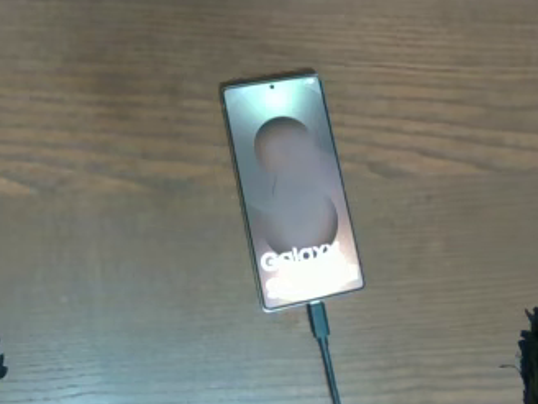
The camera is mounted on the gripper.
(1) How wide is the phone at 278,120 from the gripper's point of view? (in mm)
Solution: 74 mm
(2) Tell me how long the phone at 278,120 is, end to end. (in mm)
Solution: 163 mm
